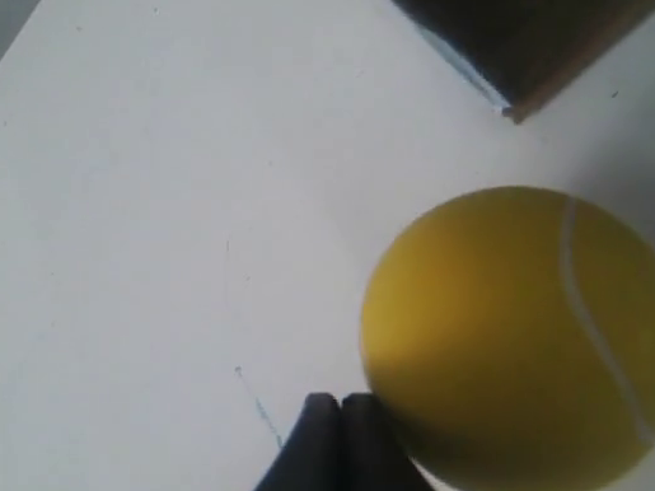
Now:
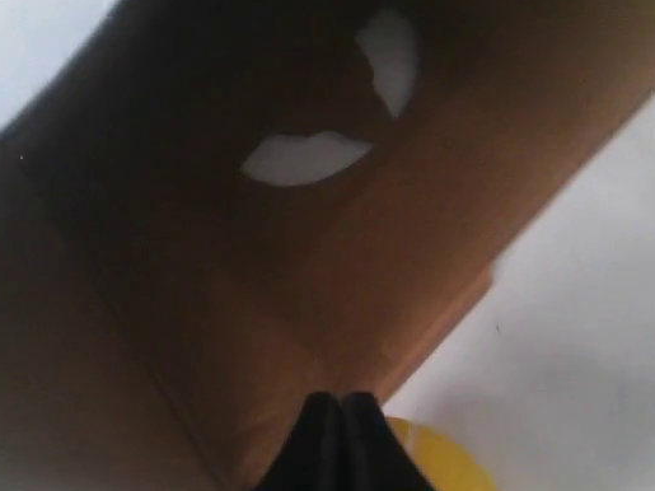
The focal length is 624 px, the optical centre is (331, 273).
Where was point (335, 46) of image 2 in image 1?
out of view
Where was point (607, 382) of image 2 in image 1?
out of view
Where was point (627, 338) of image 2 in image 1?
out of view
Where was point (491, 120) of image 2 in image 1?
out of view
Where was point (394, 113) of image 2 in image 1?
out of view
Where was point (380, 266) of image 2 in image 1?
out of view
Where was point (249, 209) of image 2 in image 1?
out of view
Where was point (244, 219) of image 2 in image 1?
out of view
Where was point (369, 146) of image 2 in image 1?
out of view
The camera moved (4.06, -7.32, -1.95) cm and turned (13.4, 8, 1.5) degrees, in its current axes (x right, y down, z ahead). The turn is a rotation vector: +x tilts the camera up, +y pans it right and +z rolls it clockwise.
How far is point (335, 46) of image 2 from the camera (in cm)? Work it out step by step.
Same point in image 1: out of view, so can't triangulate
Estimated depth ≈ 25.0 cm
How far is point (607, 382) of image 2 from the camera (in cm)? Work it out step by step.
Same point in image 1: out of view, so can't triangulate
Estimated depth ≈ 16.4 cm
